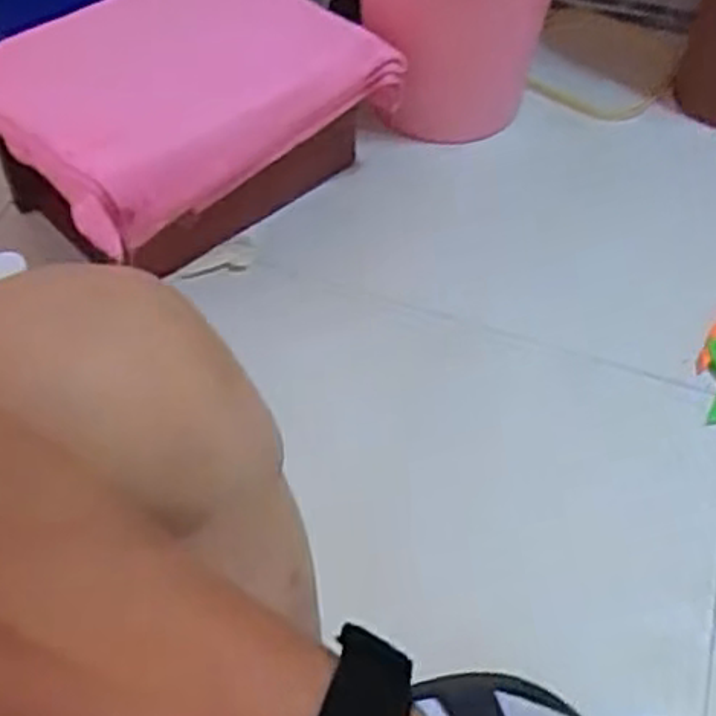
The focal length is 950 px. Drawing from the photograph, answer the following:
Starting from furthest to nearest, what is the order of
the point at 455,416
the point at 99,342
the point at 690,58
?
1. the point at 690,58
2. the point at 455,416
3. the point at 99,342

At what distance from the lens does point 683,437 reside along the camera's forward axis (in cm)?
92.5

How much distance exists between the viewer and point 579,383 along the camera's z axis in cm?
100.1

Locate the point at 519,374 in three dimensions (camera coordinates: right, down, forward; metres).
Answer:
(0.176, 0.017, 1.031)

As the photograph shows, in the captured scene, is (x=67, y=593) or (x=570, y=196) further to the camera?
(x=570, y=196)

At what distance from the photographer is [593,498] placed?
93.4cm

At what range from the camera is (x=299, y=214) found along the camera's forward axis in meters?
1.156

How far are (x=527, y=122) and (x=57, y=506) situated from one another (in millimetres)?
1020

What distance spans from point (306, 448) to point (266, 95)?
0.392 metres

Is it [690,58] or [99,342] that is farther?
[690,58]

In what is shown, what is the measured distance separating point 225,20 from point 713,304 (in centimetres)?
61.4

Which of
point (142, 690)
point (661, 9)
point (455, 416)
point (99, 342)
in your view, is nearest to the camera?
point (142, 690)

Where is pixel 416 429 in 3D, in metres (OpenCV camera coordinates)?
(0.065, 0.078, 1.066)

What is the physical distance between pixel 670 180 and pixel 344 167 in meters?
0.393

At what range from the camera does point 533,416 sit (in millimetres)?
1013

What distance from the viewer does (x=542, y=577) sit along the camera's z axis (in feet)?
2.961

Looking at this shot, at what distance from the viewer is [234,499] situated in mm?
369

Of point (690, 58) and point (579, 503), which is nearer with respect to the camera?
point (579, 503)

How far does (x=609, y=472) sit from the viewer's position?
940mm

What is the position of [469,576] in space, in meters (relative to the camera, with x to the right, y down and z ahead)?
(0.108, 0.208, 0.934)

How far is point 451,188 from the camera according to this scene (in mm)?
1158

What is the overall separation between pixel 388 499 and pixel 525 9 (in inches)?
22.01

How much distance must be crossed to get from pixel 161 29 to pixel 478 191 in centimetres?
41.6
